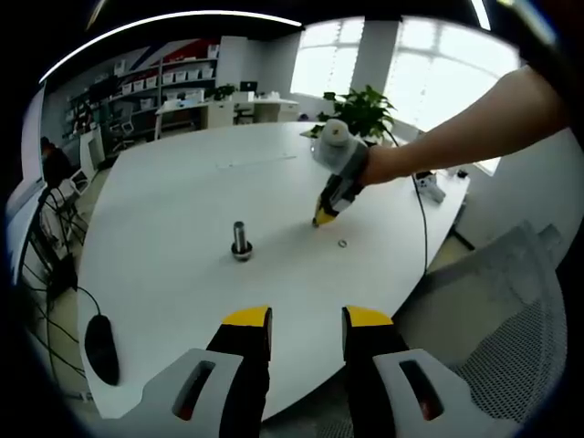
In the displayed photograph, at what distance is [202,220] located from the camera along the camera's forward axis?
0.36 meters

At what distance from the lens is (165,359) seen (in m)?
0.15

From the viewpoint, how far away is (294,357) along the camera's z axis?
0.665ft

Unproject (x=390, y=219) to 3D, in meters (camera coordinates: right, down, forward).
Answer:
(0.228, -0.009, 0.481)

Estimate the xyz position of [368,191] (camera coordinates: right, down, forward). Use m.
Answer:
(0.201, -0.100, 0.585)

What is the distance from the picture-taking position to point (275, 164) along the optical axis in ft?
2.04

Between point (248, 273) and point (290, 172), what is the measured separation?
0.38 m

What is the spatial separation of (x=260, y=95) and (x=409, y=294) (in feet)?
12.99

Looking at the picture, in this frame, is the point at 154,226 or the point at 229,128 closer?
the point at 154,226

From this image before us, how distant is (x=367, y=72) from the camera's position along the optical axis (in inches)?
88.56

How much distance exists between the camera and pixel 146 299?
0.21 metres

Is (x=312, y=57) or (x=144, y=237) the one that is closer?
(x=144, y=237)

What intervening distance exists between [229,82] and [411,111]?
14.899ft

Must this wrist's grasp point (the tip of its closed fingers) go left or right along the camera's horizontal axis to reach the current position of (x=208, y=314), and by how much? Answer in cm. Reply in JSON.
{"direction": "left", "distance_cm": 13.2}

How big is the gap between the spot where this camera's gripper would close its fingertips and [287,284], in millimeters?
173

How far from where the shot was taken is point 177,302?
22.3 centimetres

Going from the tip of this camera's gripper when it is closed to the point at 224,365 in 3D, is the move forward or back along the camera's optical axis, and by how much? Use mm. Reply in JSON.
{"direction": "back", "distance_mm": 74}

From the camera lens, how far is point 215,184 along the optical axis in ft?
1.56

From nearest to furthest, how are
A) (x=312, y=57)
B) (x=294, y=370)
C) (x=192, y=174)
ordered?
(x=294, y=370), (x=192, y=174), (x=312, y=57)

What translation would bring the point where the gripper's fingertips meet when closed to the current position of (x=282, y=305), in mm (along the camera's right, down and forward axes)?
(-29, 68, 136)

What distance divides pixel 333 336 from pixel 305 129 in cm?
117.4

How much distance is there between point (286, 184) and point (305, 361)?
1.421ft

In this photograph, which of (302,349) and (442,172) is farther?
(442,172)

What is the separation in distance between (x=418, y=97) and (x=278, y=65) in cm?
375.7

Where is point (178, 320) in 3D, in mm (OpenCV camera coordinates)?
(-177, 137, 203)

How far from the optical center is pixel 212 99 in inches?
101.42

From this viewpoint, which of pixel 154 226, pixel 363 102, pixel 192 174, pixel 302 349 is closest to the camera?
pixel 302 349
